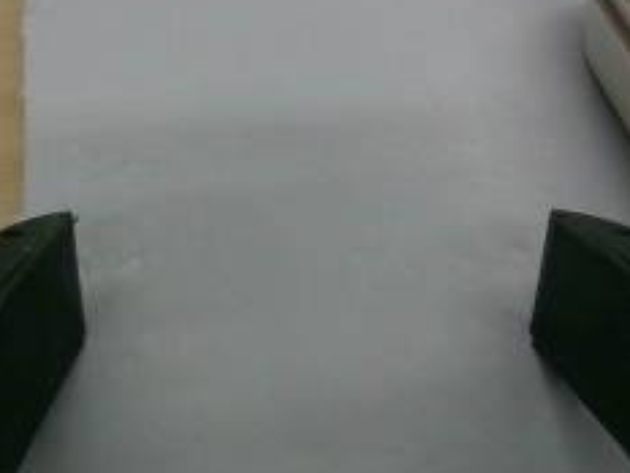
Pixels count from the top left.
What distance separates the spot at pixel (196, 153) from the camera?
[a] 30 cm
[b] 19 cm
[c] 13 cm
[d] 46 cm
[c]

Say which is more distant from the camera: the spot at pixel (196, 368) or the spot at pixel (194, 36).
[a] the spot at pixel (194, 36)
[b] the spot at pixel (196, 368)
[a]

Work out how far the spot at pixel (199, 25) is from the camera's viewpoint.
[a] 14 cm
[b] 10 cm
[a]

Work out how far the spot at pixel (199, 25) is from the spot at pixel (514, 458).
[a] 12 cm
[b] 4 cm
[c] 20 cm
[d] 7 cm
[a]

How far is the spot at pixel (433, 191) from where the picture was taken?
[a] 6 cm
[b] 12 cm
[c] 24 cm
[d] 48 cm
[b]

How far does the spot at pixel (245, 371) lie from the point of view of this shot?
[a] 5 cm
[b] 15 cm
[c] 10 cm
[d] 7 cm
[c]

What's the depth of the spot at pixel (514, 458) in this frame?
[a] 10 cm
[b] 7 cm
[a]

